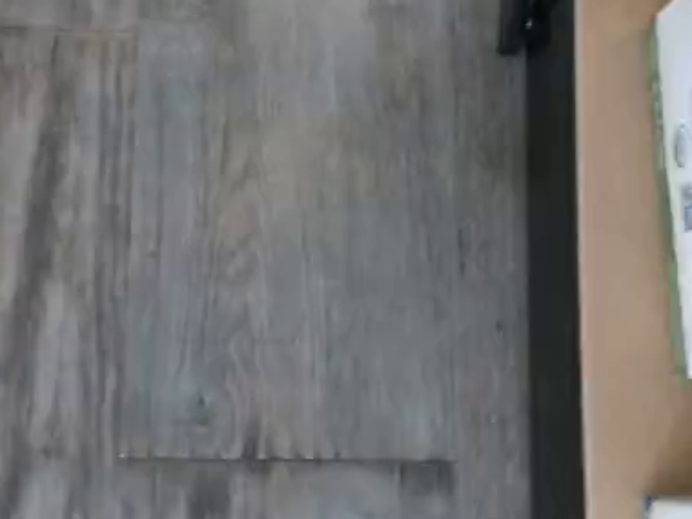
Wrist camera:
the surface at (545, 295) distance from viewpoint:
42 centimetres
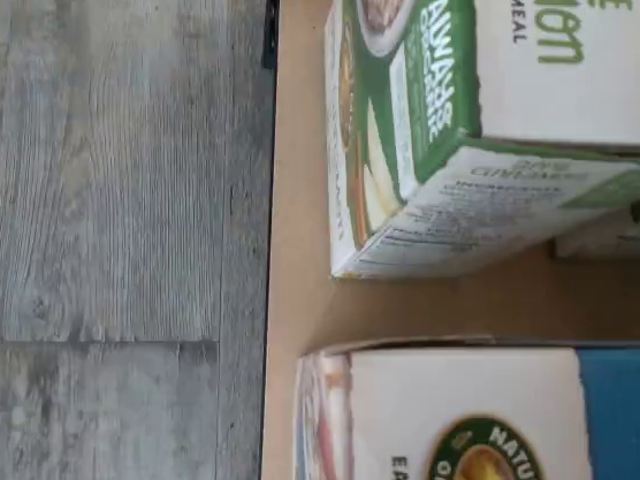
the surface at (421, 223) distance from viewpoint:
20 centimetres
